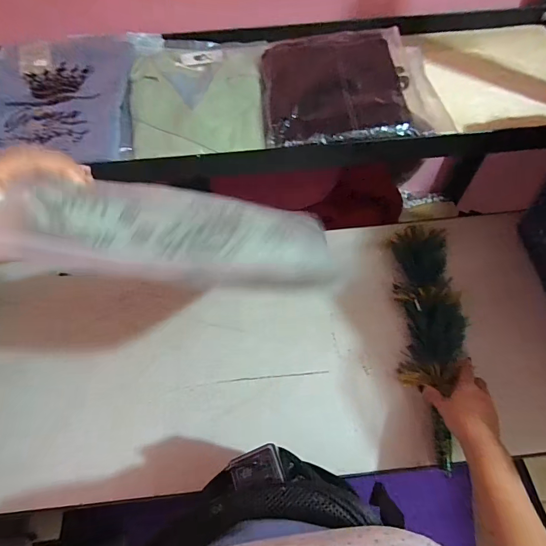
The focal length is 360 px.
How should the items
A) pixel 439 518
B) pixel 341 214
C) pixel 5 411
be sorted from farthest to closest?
pixel 341 214 → pixel 5 411 → pixel 439 518

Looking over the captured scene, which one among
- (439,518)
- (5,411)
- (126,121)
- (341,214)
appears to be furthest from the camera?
(341,214)

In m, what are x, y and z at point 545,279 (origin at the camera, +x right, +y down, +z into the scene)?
(0.485, 0.012, 0.642)

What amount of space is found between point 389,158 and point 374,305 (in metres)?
0.584

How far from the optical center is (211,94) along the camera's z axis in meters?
0.660

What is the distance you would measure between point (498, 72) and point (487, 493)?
30.30 inches

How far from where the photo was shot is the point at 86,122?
0.643 metres

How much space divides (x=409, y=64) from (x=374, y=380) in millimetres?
575

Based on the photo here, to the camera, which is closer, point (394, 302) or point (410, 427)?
point (410, 427)

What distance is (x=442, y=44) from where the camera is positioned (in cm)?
78.5

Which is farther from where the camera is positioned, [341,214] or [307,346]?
[341,214]

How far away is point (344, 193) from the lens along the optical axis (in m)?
1.027

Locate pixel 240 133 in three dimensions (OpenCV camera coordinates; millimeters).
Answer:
(-56, -238, 614)

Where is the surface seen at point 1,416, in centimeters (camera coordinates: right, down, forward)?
(-42.4, 22.4, 56.2)

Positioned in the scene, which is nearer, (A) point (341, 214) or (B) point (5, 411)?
(B) point (5, 411)

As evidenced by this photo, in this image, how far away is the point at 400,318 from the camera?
2.095 ft

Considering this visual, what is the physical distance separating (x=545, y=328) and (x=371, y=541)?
0.563 m

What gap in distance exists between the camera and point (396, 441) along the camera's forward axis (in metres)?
0.562

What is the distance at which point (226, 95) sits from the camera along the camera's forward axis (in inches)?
25.94

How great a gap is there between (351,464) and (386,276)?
12.79 inches

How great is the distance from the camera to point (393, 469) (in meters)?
0.545

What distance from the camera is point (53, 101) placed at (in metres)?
0.664

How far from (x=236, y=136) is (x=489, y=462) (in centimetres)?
58.5
